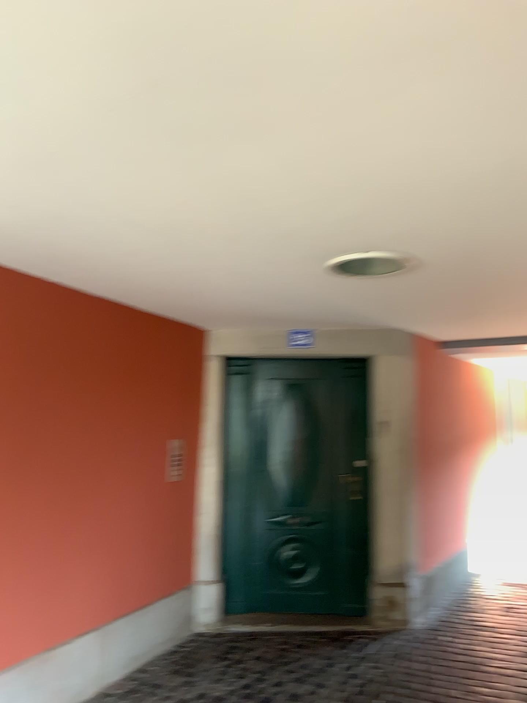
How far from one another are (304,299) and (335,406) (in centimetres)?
136

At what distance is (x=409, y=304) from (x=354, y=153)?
1.97 metres

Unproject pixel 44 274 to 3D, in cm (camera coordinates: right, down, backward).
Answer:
(-105, -35, -279)

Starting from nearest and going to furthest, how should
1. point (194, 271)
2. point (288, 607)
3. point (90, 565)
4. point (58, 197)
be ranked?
point (58, 197) → point (194, 271) → point (90, 565) → point (288, 607)

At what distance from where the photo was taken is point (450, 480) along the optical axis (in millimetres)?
4832

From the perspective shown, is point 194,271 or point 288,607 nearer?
point 194,271

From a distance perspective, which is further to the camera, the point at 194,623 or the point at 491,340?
the point at 491,340

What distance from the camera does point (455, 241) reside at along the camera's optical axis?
227 centimetres

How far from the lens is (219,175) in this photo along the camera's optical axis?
169 cm

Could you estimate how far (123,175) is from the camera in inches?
66.3

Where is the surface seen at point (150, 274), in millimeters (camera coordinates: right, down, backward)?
(-532, -350, -2754)

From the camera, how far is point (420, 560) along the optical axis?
14.0ft

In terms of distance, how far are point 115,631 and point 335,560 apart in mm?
1669

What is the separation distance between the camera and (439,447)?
15.3ft

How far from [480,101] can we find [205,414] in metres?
3.23

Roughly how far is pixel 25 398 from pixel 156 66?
6.49 feet

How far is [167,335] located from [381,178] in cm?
236

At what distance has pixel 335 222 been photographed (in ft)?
6.77

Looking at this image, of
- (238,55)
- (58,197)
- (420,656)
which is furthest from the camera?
(420,656)

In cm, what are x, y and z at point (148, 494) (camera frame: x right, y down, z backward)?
(-71, 89, -360)

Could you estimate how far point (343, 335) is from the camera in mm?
4203

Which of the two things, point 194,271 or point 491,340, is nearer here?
point 194,271

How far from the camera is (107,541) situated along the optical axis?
3230 millimetres
